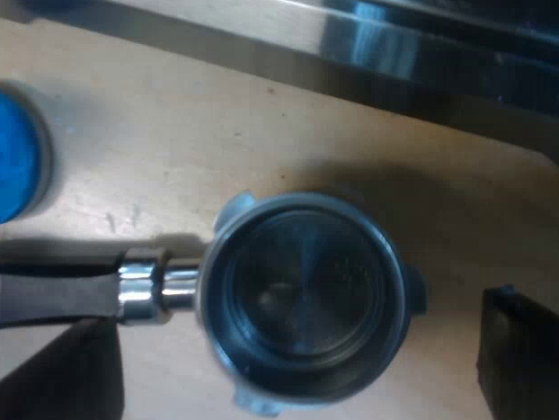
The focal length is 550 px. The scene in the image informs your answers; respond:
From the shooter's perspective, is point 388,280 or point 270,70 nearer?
point 388,280

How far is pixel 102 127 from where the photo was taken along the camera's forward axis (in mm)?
196

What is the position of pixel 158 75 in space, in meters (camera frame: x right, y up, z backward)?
(-0.041, 0.046, -0.190)

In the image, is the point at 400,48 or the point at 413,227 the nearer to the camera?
the point at 400,48

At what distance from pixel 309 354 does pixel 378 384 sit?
0.040 metres

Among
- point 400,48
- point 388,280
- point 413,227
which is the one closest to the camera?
point 400,48

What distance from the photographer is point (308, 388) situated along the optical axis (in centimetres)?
15.2

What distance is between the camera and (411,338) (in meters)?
0.184

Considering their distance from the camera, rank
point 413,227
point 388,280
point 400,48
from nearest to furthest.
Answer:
point 400,48, point 388,280, point 413,227

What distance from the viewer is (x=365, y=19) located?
0.126 metres

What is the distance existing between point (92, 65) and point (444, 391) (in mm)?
164

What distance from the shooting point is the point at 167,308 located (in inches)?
7.17

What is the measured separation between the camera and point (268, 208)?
0.498ft

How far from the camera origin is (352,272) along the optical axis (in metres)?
0.162

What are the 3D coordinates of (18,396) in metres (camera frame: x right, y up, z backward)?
(-0.036, -0.025, -0.076)

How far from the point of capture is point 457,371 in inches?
7.18

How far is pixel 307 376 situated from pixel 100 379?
7.4cm

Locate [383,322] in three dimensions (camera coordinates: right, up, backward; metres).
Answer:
(0.029, -0.032, -0.154)

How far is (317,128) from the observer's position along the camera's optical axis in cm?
18.2

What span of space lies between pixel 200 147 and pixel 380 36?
8.3 centimetres

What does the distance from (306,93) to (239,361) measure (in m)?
0.088

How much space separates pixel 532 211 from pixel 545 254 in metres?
0.014

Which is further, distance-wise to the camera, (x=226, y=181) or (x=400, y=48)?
(x=226, y=181)
